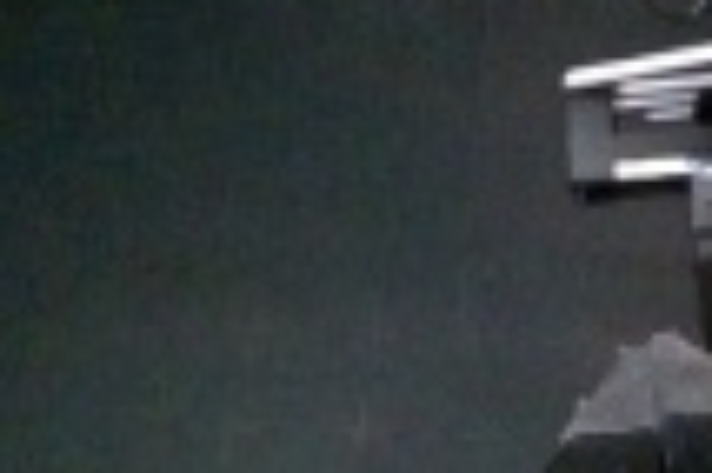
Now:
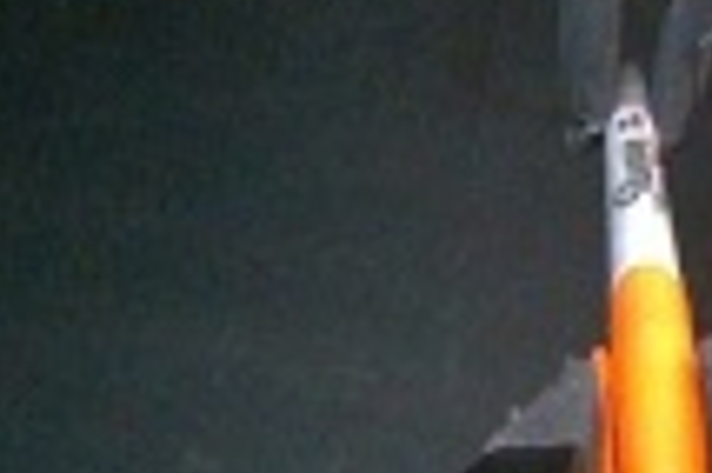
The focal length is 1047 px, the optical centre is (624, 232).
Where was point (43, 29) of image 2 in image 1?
[72, 76]
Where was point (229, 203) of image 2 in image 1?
[251, 205]
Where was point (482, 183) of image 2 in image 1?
[480, 163]
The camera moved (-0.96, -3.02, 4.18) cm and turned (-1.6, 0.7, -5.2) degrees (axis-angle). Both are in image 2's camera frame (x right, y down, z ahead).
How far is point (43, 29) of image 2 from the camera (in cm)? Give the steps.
Same point in image 1: (72, 76)
Lens distortion: small, but non-square pixels can throw off triangulation
Depth by eye ≈ 50.0 cm
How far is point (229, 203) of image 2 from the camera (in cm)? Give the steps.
Same point in image 1: (251, 205)
Lens distortion: small
With the camera's turn undone = (251, 205) rotated by (1.6, -0.7, 5.2) degrees = (241, 141)
Shift in y = 141 - 203 = -62 px
Pixels from centre = 141 - 232 = -91 px
Depth = (focal length · move down - pixels from centre · move ahead) / shift = (1047 · (-3.02) - (-91) · 4.18) / (-62) = (-3161.94 - (-380.38)) / (-62) = -2781.56 / (-62) = 44.9 cm
